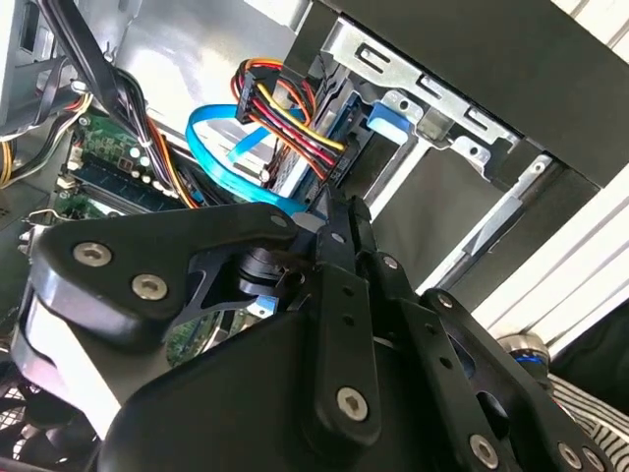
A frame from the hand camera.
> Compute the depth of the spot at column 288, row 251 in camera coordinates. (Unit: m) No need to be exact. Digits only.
0.12
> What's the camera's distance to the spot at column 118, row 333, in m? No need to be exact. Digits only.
0.07
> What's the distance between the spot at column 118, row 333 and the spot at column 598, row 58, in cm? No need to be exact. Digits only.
16
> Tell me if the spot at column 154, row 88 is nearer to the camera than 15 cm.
no
